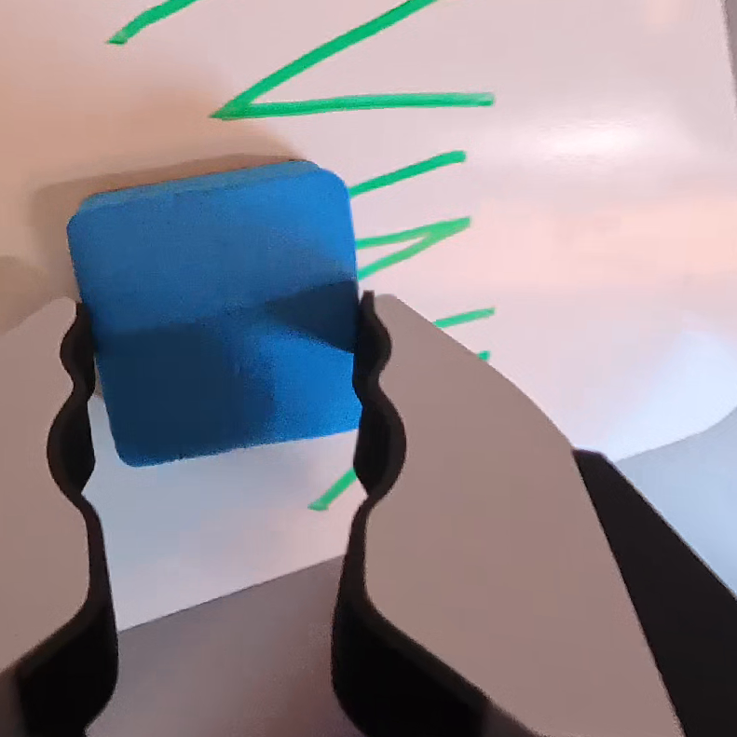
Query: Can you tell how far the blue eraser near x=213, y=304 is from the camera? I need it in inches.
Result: around 5.1 in
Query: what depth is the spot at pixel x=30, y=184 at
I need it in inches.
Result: around 5.3 in
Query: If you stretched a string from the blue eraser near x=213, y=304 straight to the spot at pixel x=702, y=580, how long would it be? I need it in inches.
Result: around 3.2 in
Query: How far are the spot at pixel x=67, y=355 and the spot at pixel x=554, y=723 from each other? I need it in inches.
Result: around 3.0 in
